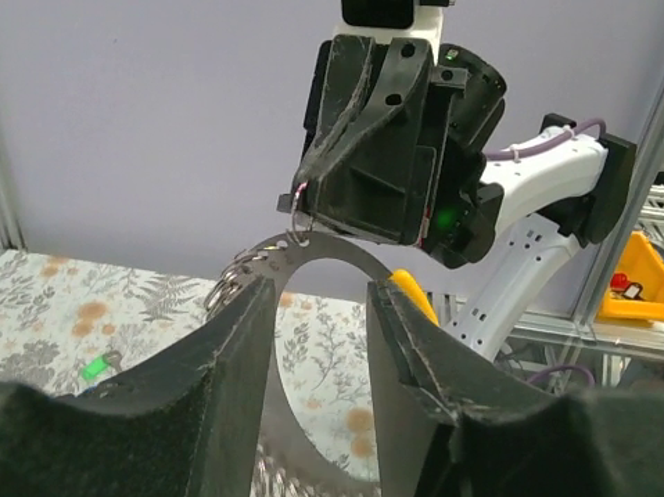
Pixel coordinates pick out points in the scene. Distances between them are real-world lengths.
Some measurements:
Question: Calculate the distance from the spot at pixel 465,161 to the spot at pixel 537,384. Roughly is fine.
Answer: 22 in.

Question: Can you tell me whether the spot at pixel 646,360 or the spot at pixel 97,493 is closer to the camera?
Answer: The spot at pixel 97,493.

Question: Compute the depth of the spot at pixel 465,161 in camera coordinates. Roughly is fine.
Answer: 14 in.

